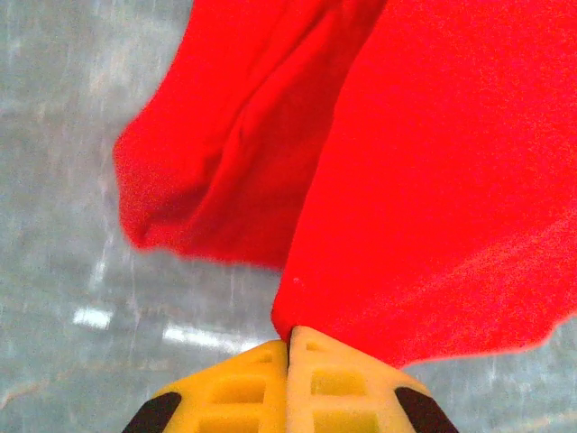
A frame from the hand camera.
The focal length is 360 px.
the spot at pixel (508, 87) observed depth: 145 millimeters
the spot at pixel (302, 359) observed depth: 75 millimeters
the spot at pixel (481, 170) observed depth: 152 millimeters
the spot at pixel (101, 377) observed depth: 161 millimeters
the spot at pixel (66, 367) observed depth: 157 millimeters
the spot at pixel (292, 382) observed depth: 67 millimeters
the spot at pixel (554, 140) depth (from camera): 154 millimeters
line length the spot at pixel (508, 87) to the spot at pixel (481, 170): 35 millimeters
